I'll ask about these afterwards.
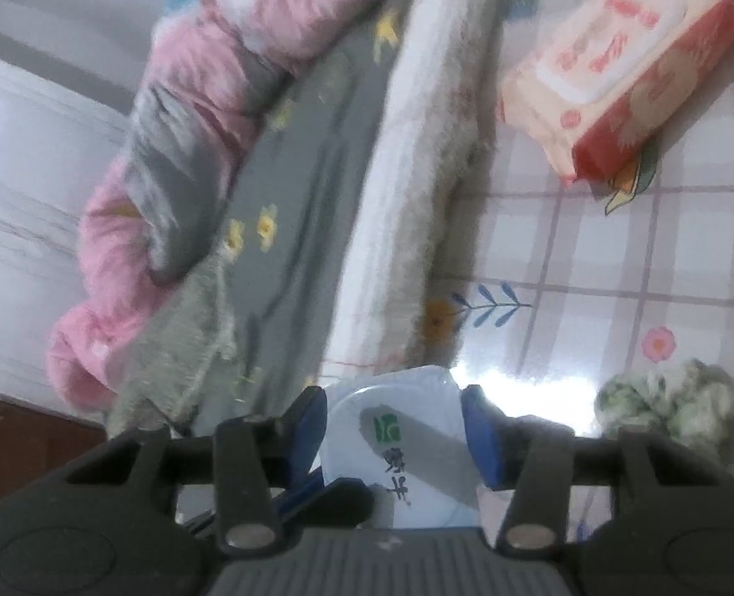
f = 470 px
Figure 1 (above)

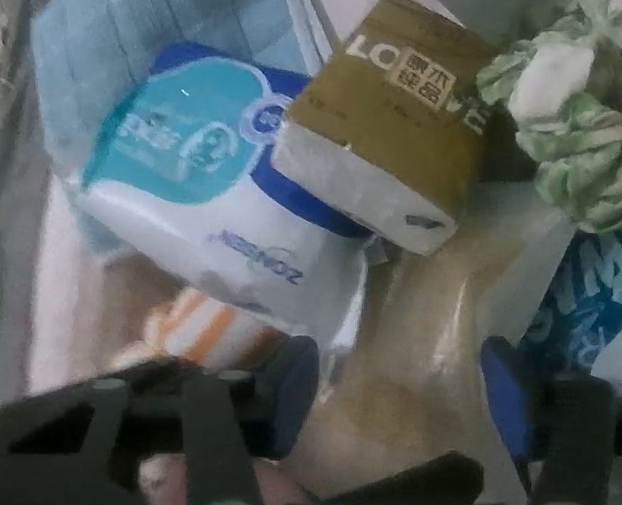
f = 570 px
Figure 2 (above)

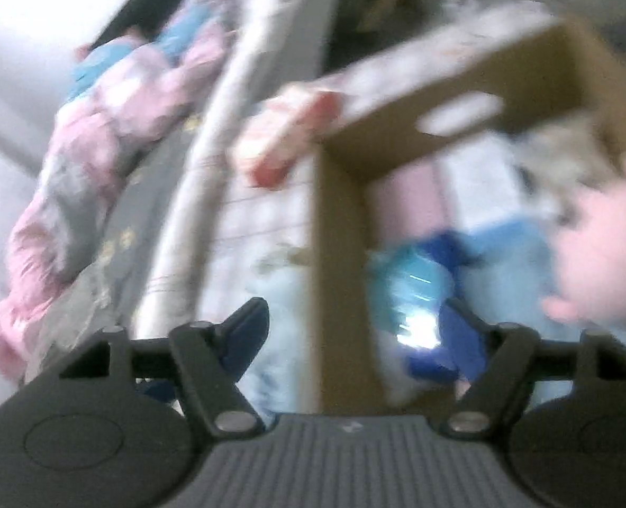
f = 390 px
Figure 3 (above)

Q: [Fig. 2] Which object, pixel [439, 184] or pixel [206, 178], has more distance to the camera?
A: pixel [206, 178]
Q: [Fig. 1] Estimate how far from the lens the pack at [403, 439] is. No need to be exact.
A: ~12 cm
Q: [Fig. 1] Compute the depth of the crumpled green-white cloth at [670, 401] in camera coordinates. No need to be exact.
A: ~19 cm
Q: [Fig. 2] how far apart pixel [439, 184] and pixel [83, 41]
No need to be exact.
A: ~19 cm
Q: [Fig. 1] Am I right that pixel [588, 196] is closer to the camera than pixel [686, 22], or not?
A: no
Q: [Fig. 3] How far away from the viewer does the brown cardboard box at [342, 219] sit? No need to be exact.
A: ~35 cm
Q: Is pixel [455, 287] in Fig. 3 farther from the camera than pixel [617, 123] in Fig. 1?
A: yes
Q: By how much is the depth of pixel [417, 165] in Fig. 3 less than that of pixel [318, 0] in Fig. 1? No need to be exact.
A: 24 cm
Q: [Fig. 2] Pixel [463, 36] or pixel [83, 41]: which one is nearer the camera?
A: pixel [463, 36]
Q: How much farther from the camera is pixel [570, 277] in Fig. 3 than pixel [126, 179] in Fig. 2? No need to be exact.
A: 4 cm
